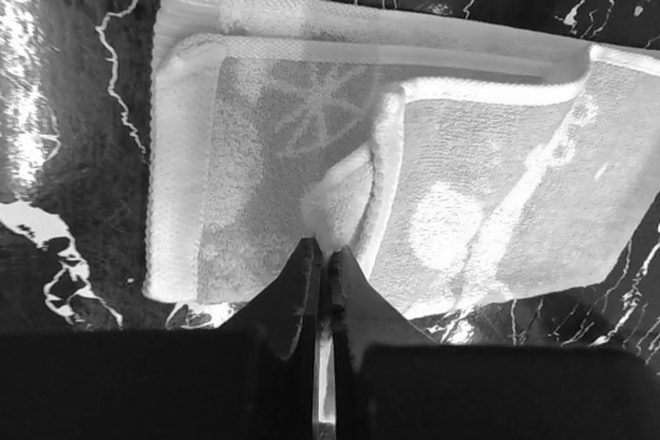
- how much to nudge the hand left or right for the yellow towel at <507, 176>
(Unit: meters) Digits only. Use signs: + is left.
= -0.07
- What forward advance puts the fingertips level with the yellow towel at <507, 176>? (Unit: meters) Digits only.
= 0.06
